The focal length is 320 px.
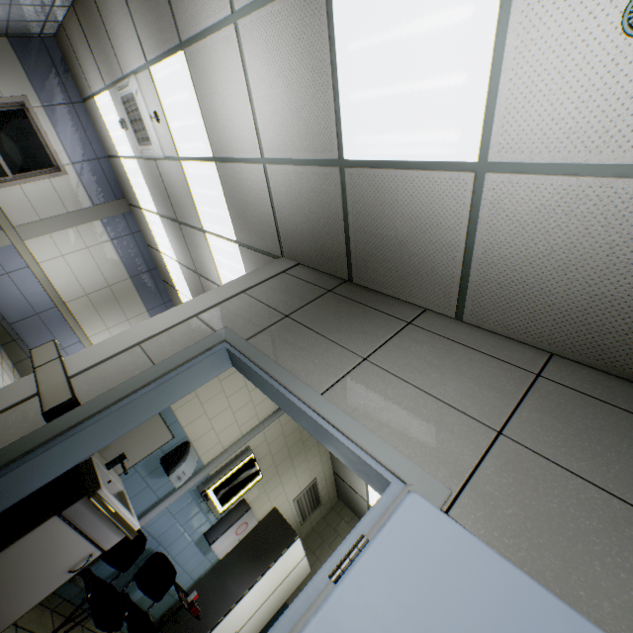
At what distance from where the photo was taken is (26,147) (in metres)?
6.15

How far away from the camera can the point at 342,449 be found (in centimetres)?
159

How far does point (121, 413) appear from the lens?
1.96m

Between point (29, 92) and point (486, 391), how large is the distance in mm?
8706

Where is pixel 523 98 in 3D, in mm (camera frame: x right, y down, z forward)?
(918, -966, 1402)

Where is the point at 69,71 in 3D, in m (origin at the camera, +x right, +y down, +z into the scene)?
(-4.71, -4.67, 6.04)

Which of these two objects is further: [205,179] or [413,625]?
[205,179]

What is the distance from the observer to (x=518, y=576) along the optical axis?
37.6 inches

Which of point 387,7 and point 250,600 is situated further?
point 250,600

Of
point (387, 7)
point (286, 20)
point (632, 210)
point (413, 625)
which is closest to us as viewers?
point (413, 625)

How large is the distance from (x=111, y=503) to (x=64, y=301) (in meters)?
6.89

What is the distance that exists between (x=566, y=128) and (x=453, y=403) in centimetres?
134

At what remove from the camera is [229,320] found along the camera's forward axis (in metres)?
2.61

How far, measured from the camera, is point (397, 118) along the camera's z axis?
1.86 m

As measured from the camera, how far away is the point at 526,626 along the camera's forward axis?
0.86 meters

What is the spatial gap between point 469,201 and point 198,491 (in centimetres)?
384

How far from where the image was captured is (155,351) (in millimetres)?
2385

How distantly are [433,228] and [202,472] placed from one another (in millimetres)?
3312

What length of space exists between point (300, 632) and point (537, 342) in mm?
1815

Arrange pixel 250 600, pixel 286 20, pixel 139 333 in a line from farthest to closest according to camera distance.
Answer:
pixel 250 600 → pixel 139 333 → pixel 286 20

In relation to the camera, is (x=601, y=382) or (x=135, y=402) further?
(x=135, y=402)

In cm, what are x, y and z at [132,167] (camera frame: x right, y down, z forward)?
(-348, -281, 598)

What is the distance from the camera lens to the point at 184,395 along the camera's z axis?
2.22 meters
